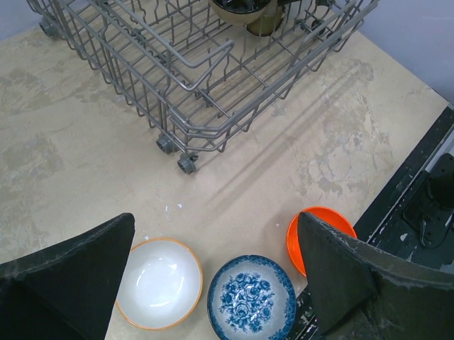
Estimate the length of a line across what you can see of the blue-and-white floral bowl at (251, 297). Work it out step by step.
Physical span ≈ 11.8 cm
Opposite edges: (208, 297), (295, 297)
Span in pixels = 295 − 208 = 87 px
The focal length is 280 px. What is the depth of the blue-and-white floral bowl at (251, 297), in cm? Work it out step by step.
Depth = focal length × physical span / span in pixels = 280 × 11.8 / 87 = 38.0 cm
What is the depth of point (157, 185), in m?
0.456
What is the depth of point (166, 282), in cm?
38.7
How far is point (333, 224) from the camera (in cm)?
43.1
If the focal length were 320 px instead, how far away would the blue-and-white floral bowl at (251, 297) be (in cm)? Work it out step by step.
Depth = focal length × physical span / span in pixels = 320 × 11.8 / 87 = 43.4 cm
